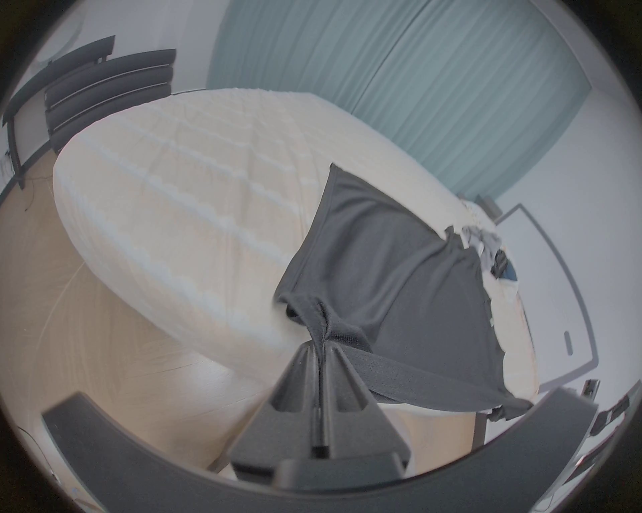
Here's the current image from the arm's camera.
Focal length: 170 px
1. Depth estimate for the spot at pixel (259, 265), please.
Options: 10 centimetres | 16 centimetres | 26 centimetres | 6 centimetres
16 centimetres
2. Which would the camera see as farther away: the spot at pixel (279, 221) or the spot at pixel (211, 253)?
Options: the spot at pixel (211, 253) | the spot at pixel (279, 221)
the spot at pixel (279, 221)
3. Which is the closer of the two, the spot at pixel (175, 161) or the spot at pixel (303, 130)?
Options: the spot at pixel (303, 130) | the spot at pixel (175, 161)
the spot at pixel (175, 161)
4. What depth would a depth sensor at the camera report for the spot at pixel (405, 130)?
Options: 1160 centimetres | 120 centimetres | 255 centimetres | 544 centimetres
120 centimetres
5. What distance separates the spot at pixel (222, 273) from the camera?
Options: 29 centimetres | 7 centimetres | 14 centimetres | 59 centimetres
14 centimetres
